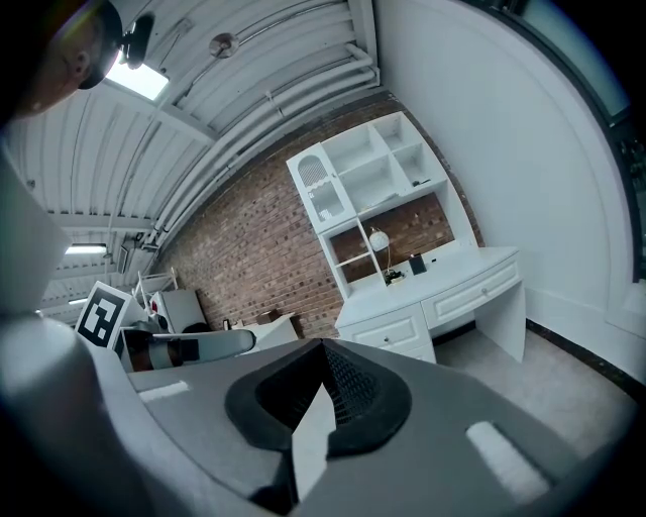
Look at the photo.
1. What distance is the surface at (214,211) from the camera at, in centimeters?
173.3 centimeters
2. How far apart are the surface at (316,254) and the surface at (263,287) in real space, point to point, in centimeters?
67.9 centimeters
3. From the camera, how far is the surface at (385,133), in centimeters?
103.9 centimeters
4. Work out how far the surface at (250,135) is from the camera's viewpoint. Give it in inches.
47.8 inches
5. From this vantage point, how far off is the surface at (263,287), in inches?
61.1 inches
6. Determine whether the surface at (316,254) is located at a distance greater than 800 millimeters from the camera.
yep
